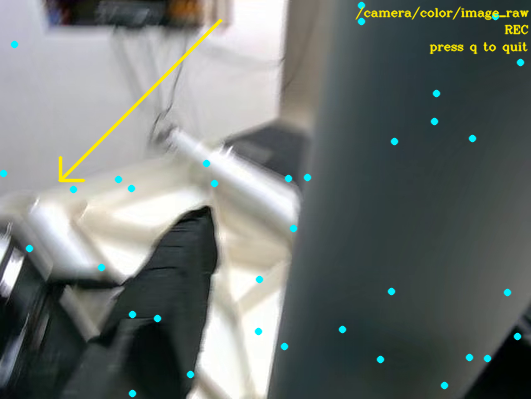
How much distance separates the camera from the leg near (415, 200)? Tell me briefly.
4.5 centimeters, roughly.
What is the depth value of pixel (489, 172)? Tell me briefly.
Estimated at 4.1 centimeters.
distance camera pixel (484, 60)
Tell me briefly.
About 3.6 centimeters from the camera.
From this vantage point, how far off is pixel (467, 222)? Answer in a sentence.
It's about 4.5 centimeters away.
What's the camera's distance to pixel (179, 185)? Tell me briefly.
Looks like 55.6 centimeters.
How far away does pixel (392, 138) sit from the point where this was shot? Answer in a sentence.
Pixel (392, 138) sits about 4.2 centimeters away.
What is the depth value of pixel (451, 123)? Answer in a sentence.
That's 3.9 centimeters.
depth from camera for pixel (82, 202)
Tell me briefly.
About 48.3 centimeters from the camera.
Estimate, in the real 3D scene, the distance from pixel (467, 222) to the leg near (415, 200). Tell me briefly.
About 0.7 centimeters.
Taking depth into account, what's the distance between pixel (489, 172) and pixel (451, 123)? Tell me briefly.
About 0.8 centimeters apart.
